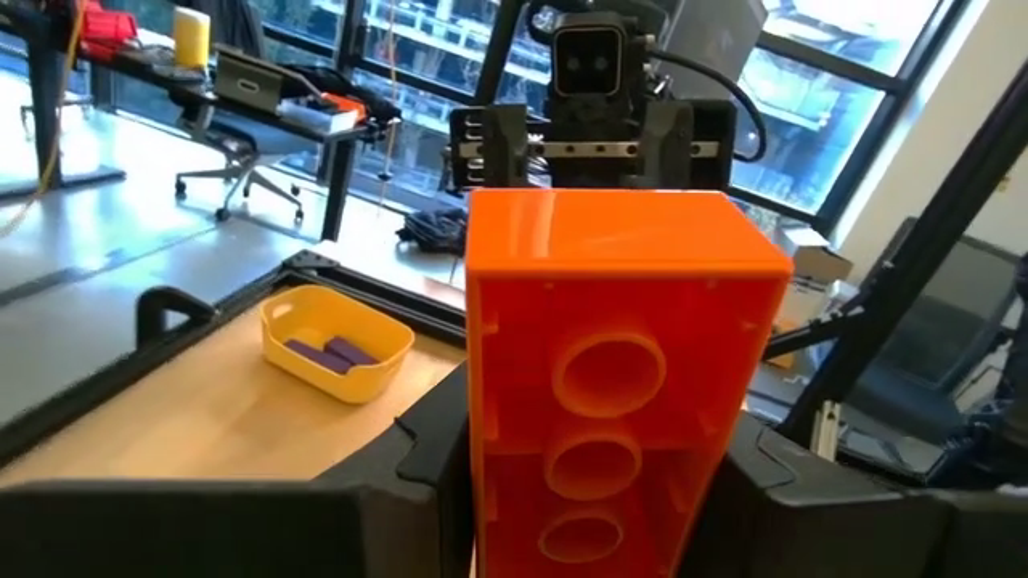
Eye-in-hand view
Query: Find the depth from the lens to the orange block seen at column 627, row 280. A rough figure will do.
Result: 57 millimetres.
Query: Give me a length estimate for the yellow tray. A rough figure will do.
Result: 168 millimetres.
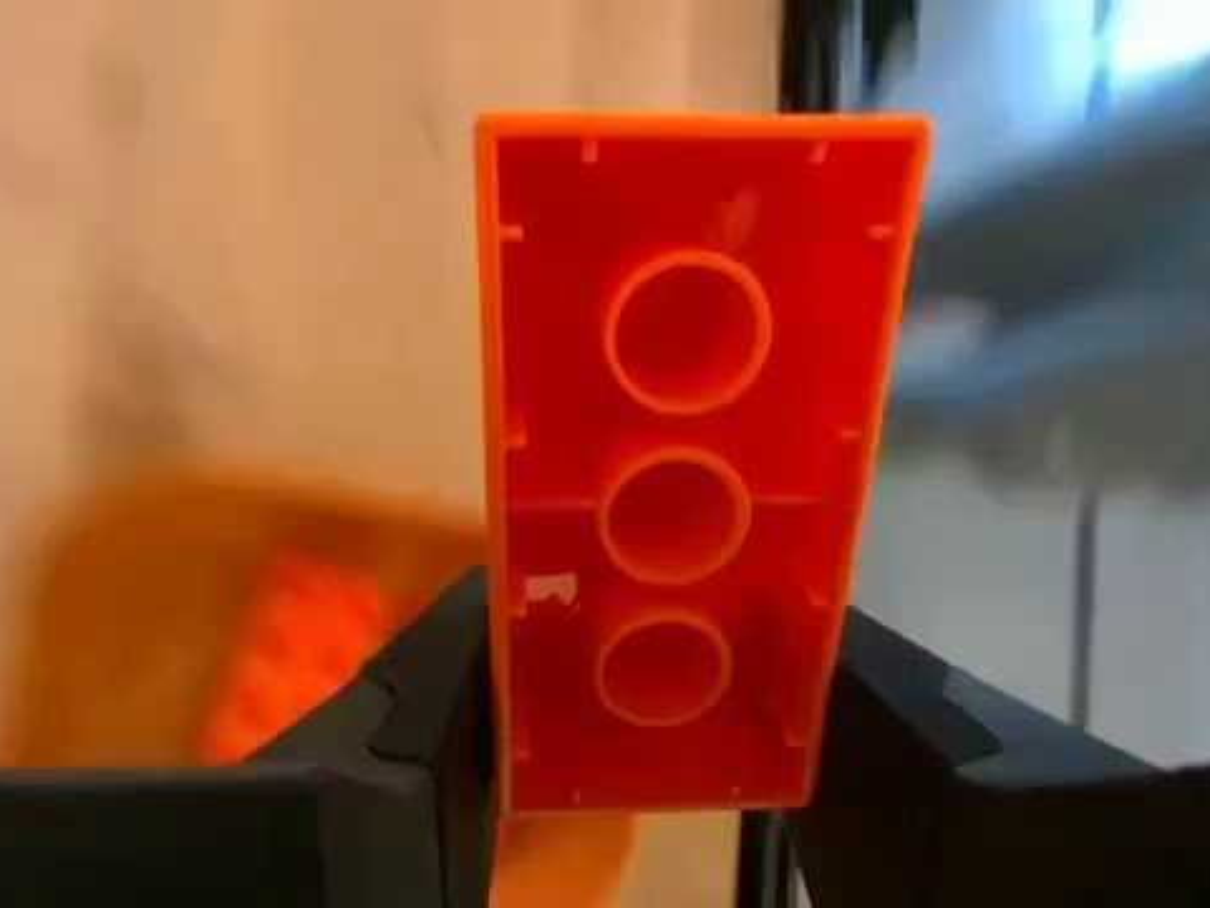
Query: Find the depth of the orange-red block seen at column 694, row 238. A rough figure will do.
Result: 67 millimetres.
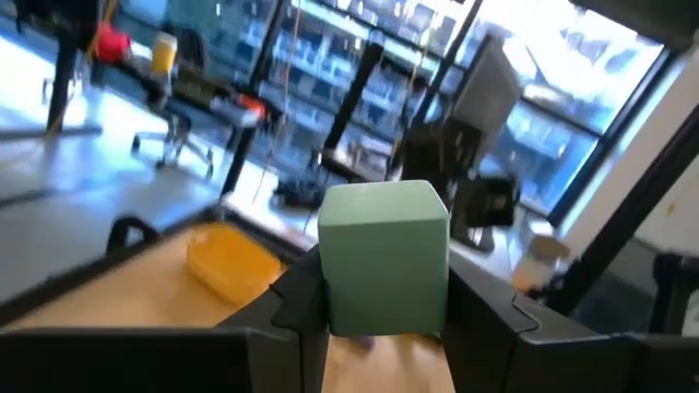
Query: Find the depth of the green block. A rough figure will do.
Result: 79 millimetres.
